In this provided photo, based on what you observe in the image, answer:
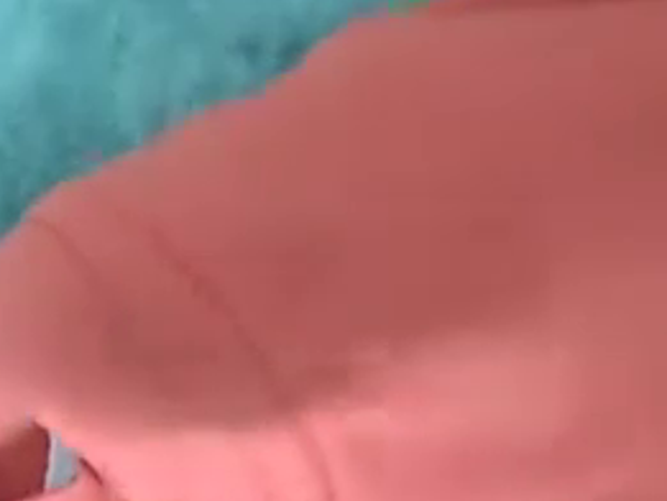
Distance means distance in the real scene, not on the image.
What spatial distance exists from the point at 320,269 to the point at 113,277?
2.5cm

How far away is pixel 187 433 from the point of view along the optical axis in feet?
0.467

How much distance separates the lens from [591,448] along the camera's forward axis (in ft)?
0.496

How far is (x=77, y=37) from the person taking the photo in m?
0.144

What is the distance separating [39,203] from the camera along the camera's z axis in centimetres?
14.5

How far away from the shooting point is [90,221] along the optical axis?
142 mm

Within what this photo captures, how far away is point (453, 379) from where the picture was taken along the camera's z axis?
0.477 feet

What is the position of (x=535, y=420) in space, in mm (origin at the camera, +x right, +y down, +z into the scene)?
(26, 22, 149)

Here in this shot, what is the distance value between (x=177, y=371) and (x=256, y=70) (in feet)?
0.127

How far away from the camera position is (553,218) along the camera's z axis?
142 millimetres

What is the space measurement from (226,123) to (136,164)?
12mm

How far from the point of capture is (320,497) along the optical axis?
0.149 meters

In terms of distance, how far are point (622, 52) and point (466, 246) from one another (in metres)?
0.028

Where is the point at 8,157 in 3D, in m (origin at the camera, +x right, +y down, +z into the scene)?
(-0.041, -0.012, 0.147)

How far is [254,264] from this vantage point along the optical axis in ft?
0.464

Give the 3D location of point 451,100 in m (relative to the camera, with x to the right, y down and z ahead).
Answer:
(0.014, -0.017, 0.139)
